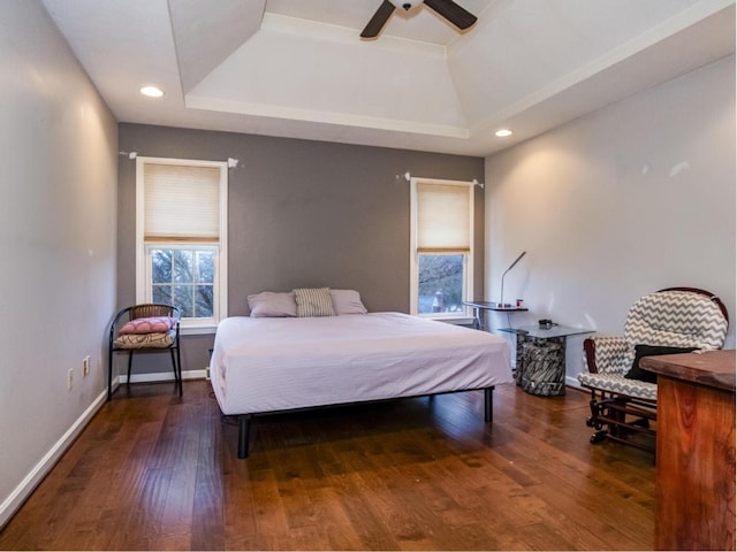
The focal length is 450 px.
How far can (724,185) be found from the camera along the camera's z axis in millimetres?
3088

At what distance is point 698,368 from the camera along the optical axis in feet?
3.23

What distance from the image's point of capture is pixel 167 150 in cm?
448

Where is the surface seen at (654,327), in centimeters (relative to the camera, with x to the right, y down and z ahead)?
(207, 37, 325)

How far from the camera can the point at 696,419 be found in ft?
3.28

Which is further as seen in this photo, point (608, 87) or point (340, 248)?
point (340, 248)

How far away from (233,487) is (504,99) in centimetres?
382

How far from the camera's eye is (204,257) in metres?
4.68

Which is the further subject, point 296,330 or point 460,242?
point 460,242

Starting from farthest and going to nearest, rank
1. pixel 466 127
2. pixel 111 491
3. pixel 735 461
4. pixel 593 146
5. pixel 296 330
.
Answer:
pixel 466 127, pixel 593 146, pixel 296 330, pixel 111 491, pixel 735 461

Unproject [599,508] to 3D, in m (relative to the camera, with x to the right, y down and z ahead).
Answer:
(1.11, 1.12, 2.16)

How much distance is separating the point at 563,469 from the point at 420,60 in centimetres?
358

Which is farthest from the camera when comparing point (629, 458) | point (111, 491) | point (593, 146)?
point (593, 146)

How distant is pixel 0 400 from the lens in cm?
199

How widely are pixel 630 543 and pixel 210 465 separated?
2.14 m

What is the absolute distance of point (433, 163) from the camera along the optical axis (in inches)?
216

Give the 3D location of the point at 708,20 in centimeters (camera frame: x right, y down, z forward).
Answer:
(197, -148, 260)

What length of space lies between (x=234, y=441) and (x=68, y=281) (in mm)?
1494

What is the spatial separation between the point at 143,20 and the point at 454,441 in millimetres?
3235

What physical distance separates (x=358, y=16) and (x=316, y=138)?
1462 mm

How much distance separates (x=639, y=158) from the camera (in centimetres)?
368

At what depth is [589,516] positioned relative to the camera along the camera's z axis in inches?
82.1

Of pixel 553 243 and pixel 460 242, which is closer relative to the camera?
pixel 553 243
